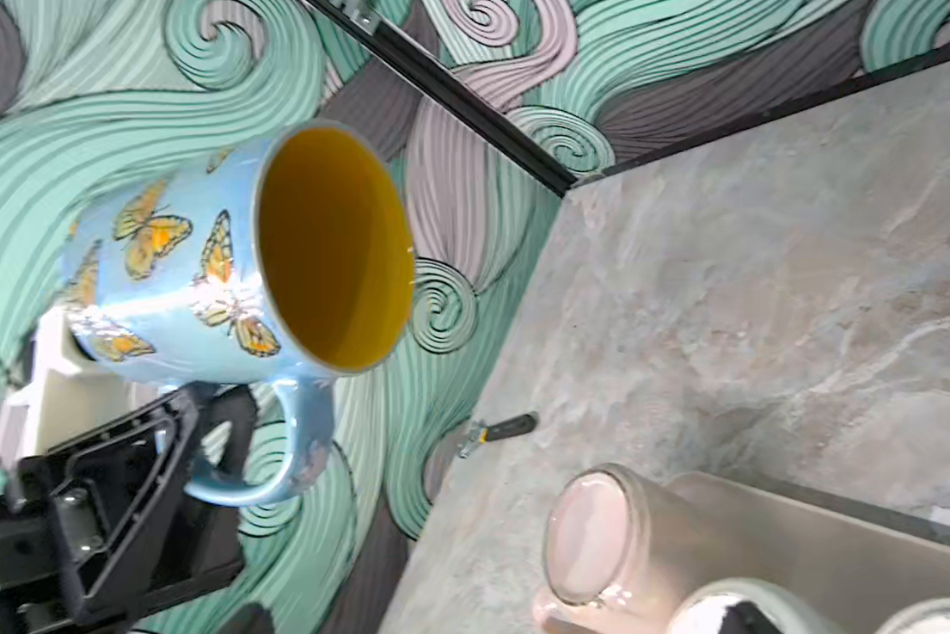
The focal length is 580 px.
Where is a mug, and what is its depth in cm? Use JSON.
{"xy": [241, 265], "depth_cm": 17.9}
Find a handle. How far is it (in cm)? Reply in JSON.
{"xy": [218, 484], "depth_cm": 22.6}
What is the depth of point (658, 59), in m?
0.618
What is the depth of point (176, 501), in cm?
22.6
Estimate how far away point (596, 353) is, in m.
0.619
